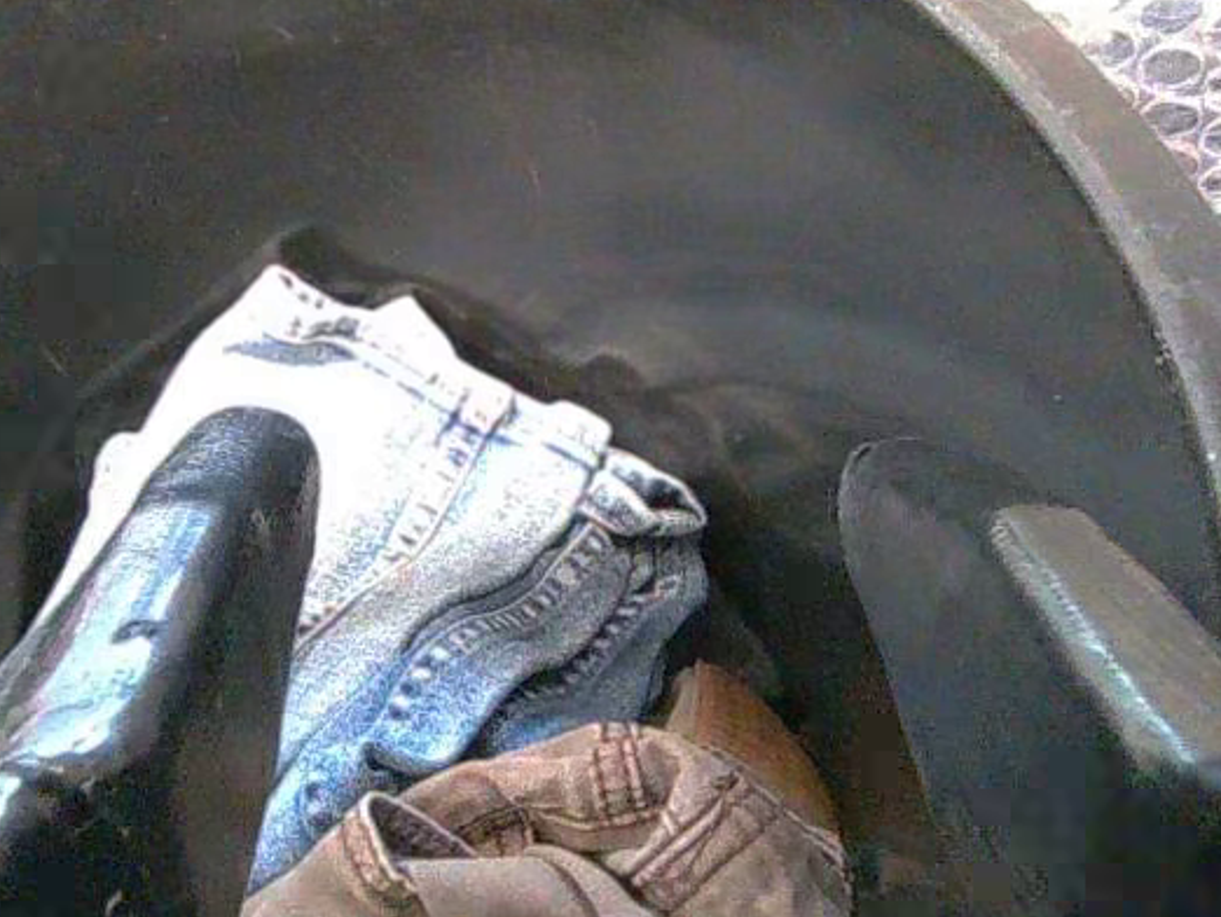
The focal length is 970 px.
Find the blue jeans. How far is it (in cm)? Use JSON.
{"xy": [504, 574], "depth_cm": 30.9}
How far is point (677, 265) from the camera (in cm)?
28.3
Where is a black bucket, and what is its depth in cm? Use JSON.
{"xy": [644, 178], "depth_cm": 25.2}
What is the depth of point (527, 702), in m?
0.28
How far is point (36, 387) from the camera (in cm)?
32.5
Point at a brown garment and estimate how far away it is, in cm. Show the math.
Position in the image: (604, 831)
Edge pixels: (333, 830), (829, 830)
Apparent size = 829 − 333 = 496 px
True size ≈ 12.8 cm
Depth = focal length × true size ÷ apparent size = 970 × 12.8 ÷ 496 = 25.0 cm
